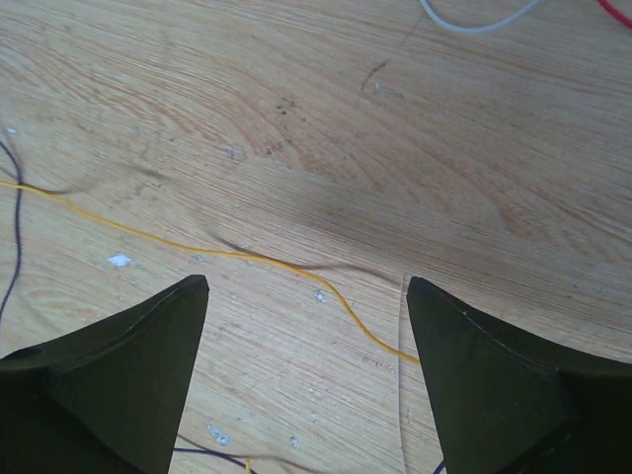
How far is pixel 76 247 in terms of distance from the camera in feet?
0.76

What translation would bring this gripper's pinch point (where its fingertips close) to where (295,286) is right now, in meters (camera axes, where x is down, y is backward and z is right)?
(0.005, -0.043, -0.005)

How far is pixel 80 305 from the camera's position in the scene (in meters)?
0.24

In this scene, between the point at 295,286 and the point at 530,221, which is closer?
the point at 530,221

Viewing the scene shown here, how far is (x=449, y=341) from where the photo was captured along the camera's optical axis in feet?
0.35

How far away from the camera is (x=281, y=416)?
0.675ft

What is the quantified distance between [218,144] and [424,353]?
0.445ft

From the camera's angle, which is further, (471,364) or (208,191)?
(208,191)

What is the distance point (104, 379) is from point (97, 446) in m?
0.01

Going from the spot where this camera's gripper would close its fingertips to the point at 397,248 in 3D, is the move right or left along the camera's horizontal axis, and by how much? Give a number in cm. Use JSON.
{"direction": "right", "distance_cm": 4.1}

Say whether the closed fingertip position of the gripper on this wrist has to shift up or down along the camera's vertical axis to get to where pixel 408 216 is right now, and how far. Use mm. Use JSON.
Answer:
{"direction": "up", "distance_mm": 28}

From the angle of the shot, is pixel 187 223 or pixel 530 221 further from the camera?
pixel 187 223

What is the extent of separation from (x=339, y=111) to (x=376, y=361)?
0.12 m

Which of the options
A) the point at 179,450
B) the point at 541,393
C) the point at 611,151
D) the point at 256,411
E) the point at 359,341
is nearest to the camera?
the point at 541,393

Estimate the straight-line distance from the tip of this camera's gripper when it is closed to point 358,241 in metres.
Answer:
0.04

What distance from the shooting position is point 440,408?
4.47 inches

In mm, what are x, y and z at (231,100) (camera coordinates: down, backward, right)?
(-67, -187, -42)

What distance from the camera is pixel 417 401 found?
182 mm

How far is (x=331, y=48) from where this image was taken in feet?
0.56

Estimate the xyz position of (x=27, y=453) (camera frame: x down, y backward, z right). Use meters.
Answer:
(0.034, -0.060, -0.046)

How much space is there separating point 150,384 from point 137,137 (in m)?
0.15

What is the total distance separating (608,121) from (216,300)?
0.19 meters

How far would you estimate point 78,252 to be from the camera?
0.23m

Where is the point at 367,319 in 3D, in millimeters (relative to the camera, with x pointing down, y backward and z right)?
(38, -183, 23)

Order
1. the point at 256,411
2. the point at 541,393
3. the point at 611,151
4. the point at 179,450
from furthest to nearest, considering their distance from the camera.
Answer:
the point at 179,450
the point at 256,411
the point at 611,151
the point at 541,393

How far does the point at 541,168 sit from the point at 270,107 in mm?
120

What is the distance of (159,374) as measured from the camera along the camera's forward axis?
10.4 centimetres
